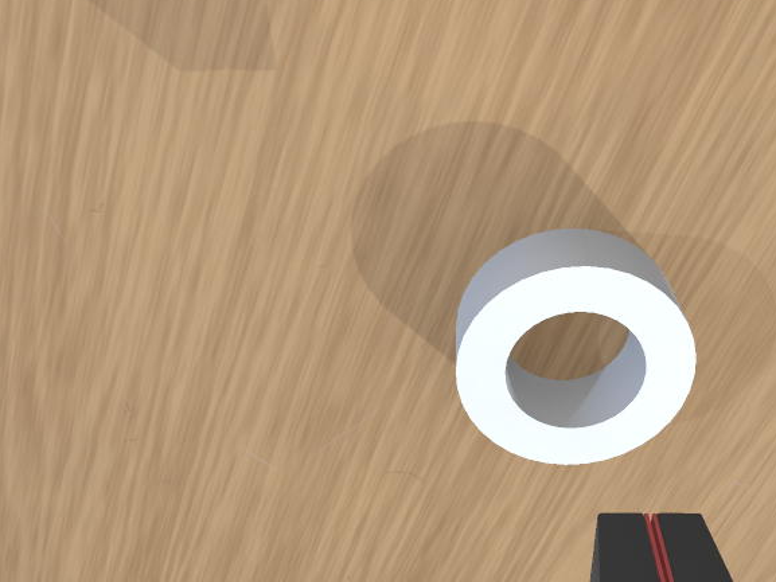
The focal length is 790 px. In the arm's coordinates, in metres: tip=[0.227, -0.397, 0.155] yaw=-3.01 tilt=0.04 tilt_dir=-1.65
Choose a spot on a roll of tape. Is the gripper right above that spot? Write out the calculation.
Roll of tape: pixel (595, 399)
Spot straight below the gripper: (593, 361)
Offset right in the image ≈ -0.002 m
Offset up in the image ≈ -0.005 m
Image right, in the arm's axes = (cos(yaw), sin(yaw)) = (cos(-3.01), sin(-3.01)) = (-0.991, -0.131)
Image up, in the arm's axes = (-sin(yaw), cos(yaw)) = (0.131, -0.991)
Move = offset right · image right + offset up · image up = -0.002 · (-0.991, -0.131) + (-0.005) · (0.131, -0.991) = (0.001, 0.005) m
New position = tip + move = (0.227, -0.397) + (0.001, 0.005) = (0.228, -0.392) m
Length of the move = √(0.001² + 0.005²) = 0.005 m
Lined up (within 0.02 m)? 0.005 < 0.02, so yes
